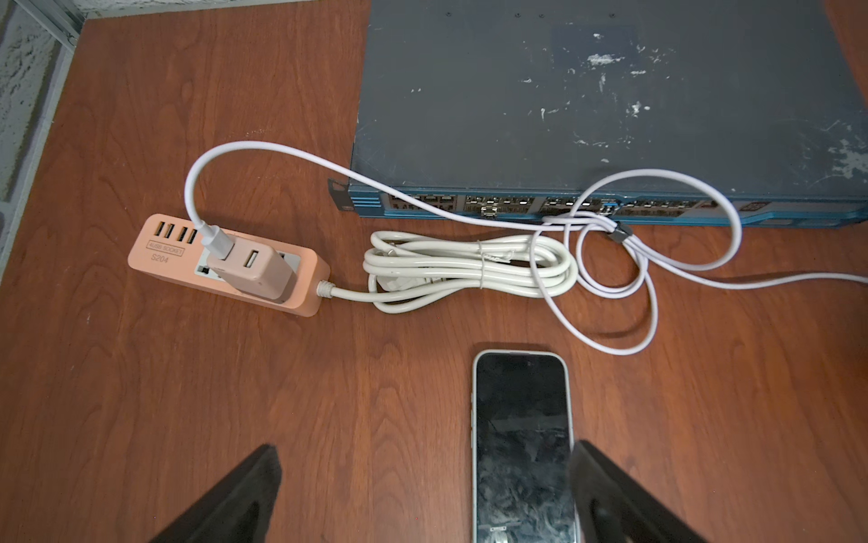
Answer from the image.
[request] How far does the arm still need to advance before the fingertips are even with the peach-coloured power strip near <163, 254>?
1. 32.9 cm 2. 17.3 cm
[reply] 2
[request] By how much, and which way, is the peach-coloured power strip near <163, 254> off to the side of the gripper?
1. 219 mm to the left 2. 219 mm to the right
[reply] 1
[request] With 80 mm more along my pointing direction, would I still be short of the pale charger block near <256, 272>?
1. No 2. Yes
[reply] 2
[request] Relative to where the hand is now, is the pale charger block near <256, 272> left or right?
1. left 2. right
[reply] 1
